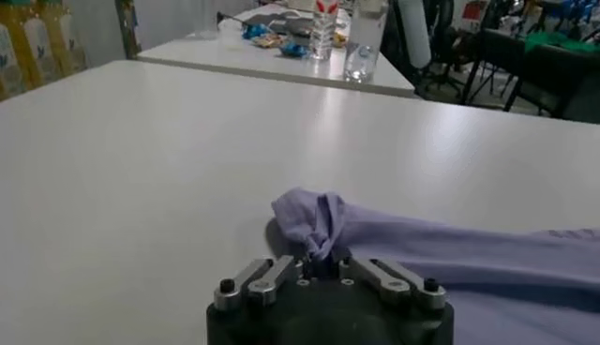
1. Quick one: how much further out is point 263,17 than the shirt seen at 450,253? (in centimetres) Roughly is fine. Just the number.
111
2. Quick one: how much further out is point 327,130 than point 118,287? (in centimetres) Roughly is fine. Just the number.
23
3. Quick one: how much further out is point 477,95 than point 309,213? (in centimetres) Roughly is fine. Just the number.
327
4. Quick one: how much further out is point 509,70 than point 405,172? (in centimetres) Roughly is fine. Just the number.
197
